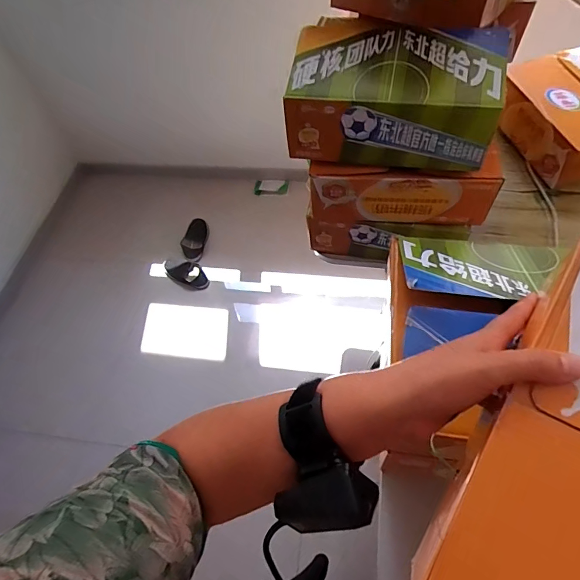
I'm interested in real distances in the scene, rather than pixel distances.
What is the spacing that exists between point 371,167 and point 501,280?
0.28 meters

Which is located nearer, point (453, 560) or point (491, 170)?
point (453, 560)

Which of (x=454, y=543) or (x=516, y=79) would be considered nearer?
(x=454, y=543)

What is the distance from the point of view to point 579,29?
1.23 m

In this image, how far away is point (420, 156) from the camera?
60.3 cm

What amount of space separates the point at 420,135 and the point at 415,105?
1.92 inches

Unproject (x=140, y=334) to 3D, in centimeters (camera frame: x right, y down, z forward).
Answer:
(-61.9, 18.3, 161.5)

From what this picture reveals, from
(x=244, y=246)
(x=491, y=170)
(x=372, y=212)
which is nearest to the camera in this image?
(x=491, y=170)

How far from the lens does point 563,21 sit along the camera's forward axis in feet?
3.99

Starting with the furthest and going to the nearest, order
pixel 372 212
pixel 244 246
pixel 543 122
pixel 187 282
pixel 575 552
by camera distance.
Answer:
pixel 244 246 → pixel 187 282 → pixel 543 122 → pixel 372 212 → pixel 575 552

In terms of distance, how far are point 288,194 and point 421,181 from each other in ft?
4.69

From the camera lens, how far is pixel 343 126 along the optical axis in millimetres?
593

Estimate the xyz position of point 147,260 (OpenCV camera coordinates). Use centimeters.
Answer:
(-75.2, -15.6, 206.0)

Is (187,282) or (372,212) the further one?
(187,282)

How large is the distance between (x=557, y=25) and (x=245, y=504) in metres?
1.61

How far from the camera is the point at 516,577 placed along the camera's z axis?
211mm

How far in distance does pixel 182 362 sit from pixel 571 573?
1673mm

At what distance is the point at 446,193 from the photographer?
0.65 metres

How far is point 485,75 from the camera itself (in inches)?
21.15

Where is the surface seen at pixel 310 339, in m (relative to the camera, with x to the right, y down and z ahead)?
(0.090, 0.220, 1.738)

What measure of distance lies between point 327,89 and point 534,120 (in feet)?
1.91

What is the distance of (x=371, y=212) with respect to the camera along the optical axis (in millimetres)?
718

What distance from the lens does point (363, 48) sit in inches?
22.74
